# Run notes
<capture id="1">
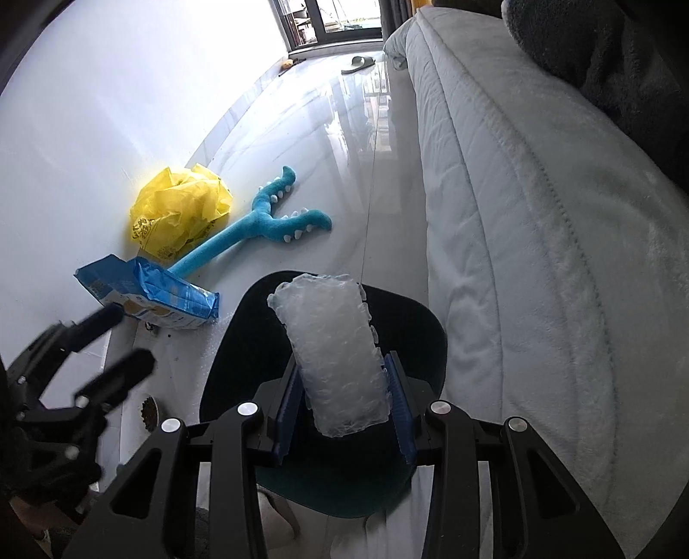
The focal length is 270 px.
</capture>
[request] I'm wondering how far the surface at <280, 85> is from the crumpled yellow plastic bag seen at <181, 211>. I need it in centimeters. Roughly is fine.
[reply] 113 centimeters.
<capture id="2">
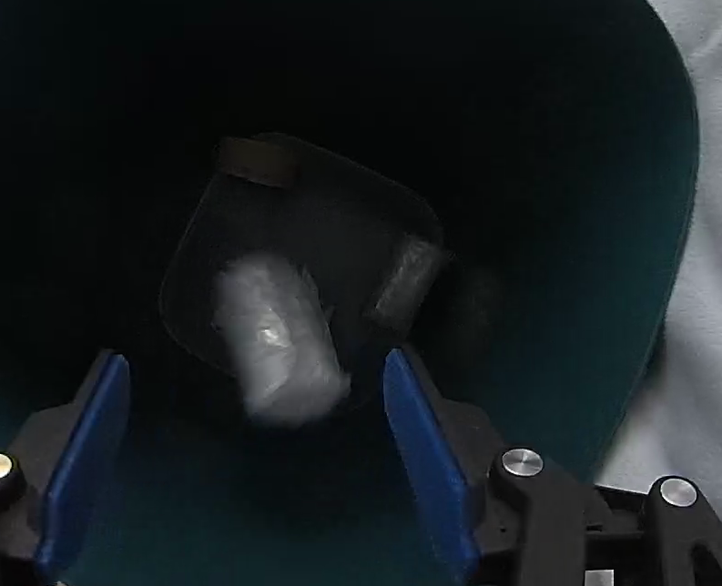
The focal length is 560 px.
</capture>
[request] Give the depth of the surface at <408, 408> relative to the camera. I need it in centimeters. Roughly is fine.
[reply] 11 centimeters.
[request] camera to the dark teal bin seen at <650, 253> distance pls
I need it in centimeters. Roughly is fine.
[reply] 14 centimeters.
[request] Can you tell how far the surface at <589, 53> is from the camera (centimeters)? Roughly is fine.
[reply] 15 centimeters.
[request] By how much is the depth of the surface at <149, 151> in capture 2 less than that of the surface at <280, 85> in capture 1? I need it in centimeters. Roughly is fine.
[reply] 88 centimeters.
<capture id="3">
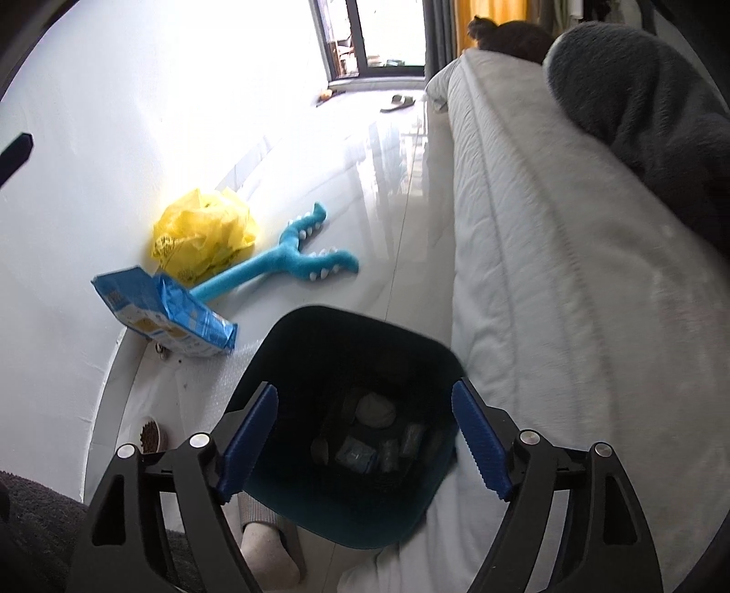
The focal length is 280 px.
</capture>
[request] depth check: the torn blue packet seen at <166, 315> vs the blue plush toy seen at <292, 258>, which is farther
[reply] The blue plush toy.
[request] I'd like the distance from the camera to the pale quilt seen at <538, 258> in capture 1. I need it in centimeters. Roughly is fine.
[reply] 10 centimeters.
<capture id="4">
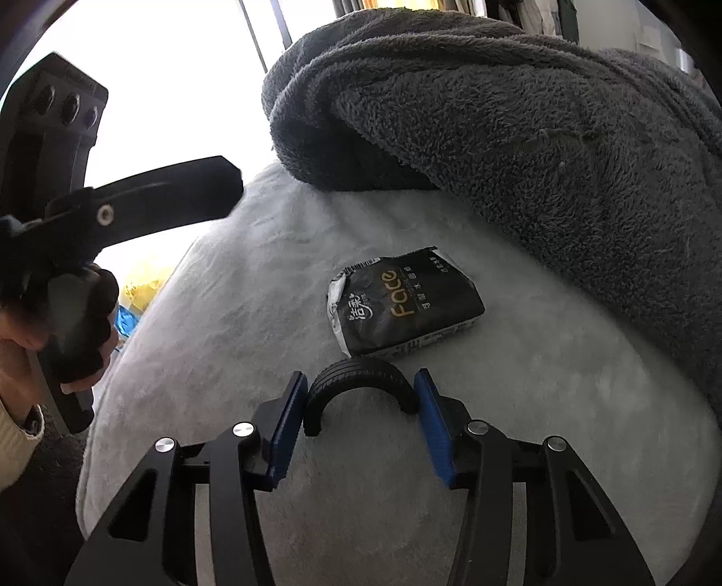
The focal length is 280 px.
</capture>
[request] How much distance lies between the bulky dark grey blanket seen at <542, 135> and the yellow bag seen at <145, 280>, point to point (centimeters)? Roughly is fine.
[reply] 119 centimeters.
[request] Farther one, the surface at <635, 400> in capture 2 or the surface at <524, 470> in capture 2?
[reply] The surface at <635, 400> in capture 2.
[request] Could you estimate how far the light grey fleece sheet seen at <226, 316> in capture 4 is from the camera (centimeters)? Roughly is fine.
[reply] 17 centimeters.
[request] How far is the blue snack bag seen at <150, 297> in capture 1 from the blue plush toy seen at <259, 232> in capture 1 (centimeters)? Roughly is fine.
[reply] 33 centimeters.
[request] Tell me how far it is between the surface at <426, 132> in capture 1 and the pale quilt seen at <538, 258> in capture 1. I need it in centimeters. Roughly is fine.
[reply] 31 centimeters.
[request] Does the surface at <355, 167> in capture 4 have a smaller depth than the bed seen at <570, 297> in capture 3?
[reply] No.
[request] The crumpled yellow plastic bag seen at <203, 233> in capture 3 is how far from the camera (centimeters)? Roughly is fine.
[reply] 67 centimeters.
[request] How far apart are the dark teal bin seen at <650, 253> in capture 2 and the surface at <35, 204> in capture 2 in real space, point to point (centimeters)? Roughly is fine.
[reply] 23 centimeters.
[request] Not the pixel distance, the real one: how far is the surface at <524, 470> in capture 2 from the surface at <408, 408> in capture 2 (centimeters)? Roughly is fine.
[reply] 3 centimeters.
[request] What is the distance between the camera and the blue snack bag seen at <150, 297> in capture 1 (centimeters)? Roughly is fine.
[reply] 40 centimeters.
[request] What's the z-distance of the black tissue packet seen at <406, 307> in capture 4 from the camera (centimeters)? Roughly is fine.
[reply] 13 centimeters.
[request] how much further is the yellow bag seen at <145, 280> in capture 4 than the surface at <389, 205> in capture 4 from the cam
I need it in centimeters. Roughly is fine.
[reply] 61 centimeters.
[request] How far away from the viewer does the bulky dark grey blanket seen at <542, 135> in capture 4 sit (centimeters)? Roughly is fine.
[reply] 10 centimeters.
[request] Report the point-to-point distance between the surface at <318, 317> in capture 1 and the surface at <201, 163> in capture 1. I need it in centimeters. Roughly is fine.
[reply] 111 centimeters.
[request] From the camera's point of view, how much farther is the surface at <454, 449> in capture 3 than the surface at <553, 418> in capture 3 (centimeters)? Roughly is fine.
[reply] 11 centimeters.
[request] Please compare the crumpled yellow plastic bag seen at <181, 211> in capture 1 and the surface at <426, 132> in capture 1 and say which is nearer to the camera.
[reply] The surface at <426, 132> in capture 1.
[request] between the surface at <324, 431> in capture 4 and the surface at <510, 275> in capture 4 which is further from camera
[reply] The surface at <510, 275> in capture 4.
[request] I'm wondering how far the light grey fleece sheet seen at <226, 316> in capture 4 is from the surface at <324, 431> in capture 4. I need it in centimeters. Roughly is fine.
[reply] 10 centimeters.
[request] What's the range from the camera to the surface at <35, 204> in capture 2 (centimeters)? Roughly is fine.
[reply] 21 centimeters.
